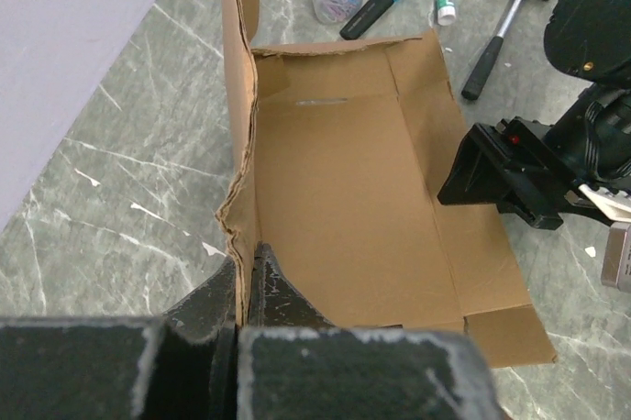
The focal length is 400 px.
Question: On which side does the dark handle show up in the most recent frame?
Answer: right

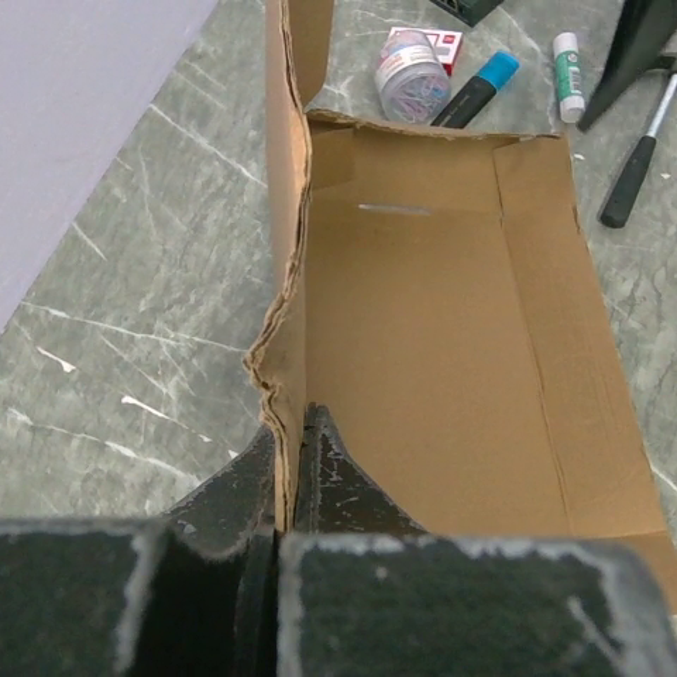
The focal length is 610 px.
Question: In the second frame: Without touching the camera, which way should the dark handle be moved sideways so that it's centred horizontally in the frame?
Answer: left

